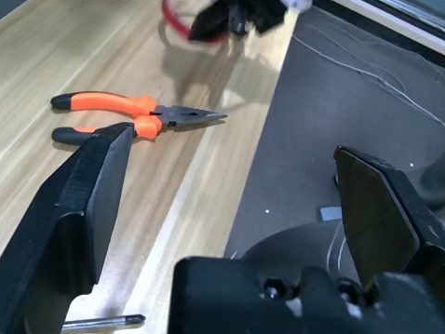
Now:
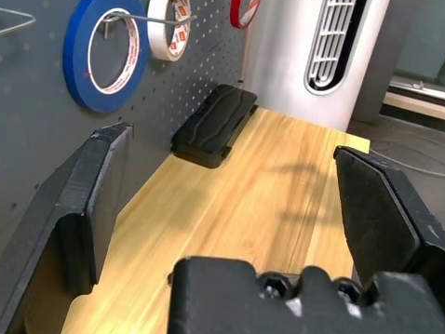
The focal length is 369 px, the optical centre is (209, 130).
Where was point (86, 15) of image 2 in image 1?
out of view
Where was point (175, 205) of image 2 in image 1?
[69, 27]
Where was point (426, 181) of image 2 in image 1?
[337, 73]
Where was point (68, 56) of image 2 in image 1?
out of view
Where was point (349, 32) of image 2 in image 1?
out of view
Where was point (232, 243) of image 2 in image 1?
[137, 75]
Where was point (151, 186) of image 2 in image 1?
[38, 2]
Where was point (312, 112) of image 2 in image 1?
out of view
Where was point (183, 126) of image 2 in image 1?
out of view
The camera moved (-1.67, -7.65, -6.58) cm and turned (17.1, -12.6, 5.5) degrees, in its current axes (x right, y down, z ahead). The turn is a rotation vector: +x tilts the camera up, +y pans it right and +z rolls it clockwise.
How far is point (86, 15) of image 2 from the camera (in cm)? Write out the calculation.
In image 1: out of view, so can't triangulate
Estimated depth ≈ 30.0 cm
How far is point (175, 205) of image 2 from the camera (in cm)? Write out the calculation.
In image 1: (69, 27)
Lens distortion: small
Corrected for the turn = (69, 27) rotated by (-17.1, 12.6, -5.5) degrees = (156, 151)
Parallax in y = 151 - 205 = -54 px
Pixels from centre = 151 - 130 = 21 px
Depth = (focal length × move down - pixels from centre × move ahead) / parallax = (369 × (-7.65) - 21 × (-6.58)) / (-54) = (-2822.85 - (-138.18)) / (-54) = -2684.67 / (-54) = 49.7 cm
